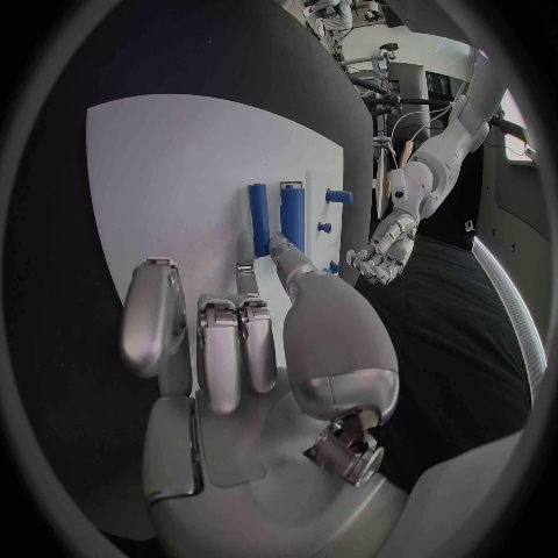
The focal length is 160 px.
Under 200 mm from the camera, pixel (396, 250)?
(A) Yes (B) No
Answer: (B) No
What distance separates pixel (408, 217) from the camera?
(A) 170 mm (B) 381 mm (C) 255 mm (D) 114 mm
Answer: (C) 255 mm
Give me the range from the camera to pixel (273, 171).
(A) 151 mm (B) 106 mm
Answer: (A) 151 mm
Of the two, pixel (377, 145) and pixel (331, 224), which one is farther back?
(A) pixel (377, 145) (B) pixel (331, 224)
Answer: (A) pixel (377, 145)
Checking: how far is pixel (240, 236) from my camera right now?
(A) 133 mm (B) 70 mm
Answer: (A) 133 mm
